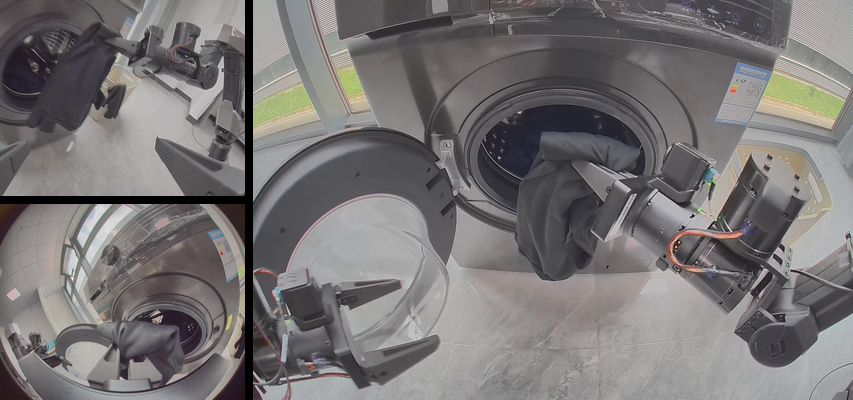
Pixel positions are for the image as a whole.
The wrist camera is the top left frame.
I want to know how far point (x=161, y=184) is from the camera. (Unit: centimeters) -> 82.7 centimeters.
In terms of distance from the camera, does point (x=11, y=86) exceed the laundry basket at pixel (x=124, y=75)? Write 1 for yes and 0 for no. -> 0
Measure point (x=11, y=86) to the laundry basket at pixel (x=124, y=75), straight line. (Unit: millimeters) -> 879 millimeters.
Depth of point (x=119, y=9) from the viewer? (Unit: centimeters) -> 37.2 centimeters.
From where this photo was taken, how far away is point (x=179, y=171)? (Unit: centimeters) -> 8.3 centimeters.
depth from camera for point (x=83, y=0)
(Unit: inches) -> 10.3 inches.
